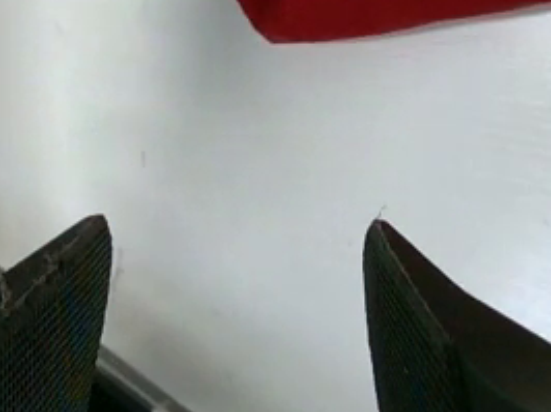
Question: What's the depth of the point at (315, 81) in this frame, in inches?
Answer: About 16.6 in

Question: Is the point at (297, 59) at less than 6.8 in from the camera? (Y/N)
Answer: N

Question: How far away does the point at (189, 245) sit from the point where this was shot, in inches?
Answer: About 21.2 in

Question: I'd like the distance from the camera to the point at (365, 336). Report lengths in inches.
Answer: About 16.9 in

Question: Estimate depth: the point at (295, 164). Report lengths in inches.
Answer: About 17.5 in

